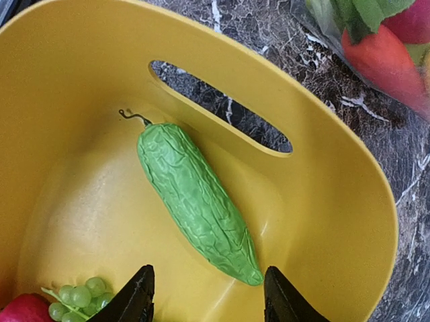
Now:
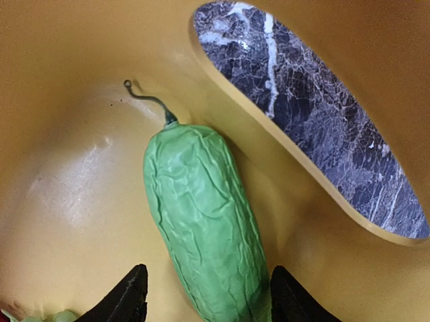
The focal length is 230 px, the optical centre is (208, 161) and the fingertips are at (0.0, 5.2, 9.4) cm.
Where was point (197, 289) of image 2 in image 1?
[184, 220]
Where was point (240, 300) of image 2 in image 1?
[213, 223]
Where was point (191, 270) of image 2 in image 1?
[176, 205]
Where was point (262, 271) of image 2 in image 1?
[225, 202]
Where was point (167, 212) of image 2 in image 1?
[154, 172]
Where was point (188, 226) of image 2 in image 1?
[166, 175]
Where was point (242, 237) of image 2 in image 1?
[200, 176]
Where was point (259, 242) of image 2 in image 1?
[217, 183]
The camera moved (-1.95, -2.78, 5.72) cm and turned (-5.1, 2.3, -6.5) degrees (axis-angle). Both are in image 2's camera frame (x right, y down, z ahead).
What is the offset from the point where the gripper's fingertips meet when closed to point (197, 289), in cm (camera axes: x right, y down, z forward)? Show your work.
In image 1: (184, 220)
Lens distortion: too large to triangulate
Estimated depth ≈ 8.2 cm
Right of the camera ≈ -0.4 cm
Down from the camera ≈ 5.1 cm
Offset = (right, down, depth) − fingertips = (-0.4, 5.1, 8.2) − (0.0, 5.2, 9.4) = (-0.4, -0.1, -1.2) cm
If I closed now, would that point be between the fingertips? yes
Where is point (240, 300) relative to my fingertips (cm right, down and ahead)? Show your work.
In image 1: (213, 223)
Lens distortion: too large to triangulate
Estimated depth ≈ 7.9 cm
Right of the camera ≈ 1.3 cm
Down from the camera ≈ 5.5 cm
Offset = (right, down, depth) − fingertips = (1.3, 5.5, 7.9) − (0.0, 5.2, 9.4) = (1.3, 0.3, -1.5) cm
If I closed now, would that point be between the fingertips? yes
